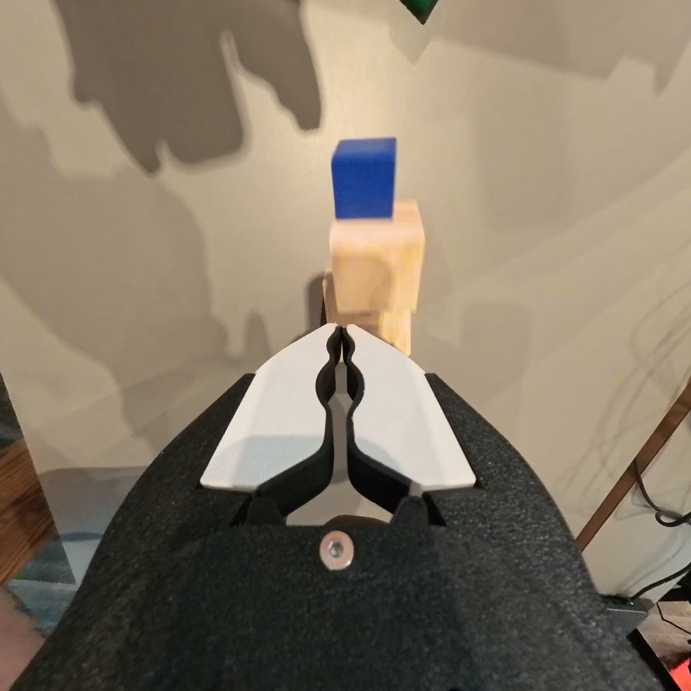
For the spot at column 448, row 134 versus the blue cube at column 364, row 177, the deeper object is the spot at column 448, row 134.
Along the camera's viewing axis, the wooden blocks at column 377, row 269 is 12.5 centimeters out.
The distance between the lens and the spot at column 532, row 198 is 19.3 centimeters.
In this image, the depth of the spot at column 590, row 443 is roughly 28.0 centimeters.
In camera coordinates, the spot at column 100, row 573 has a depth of 5.0 centimeters.
